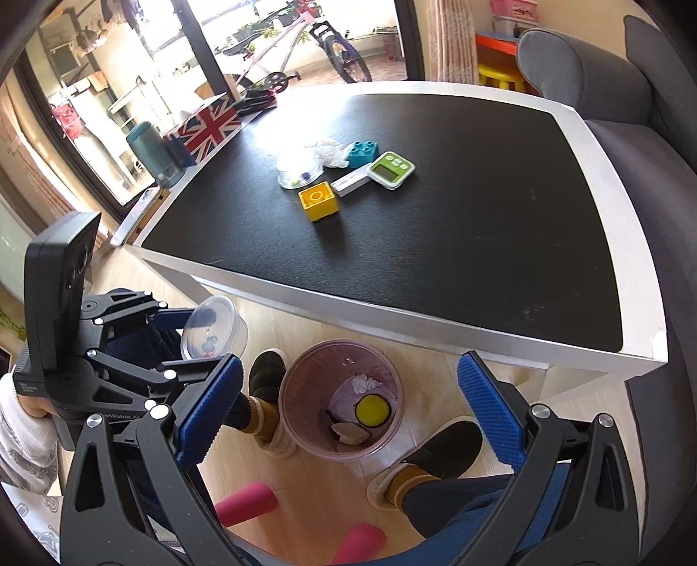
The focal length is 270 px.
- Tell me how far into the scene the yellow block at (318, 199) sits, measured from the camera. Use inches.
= 10.2
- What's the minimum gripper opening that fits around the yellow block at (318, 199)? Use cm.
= 3.4
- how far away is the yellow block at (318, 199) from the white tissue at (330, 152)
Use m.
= 0.087
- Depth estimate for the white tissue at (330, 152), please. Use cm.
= 29.9
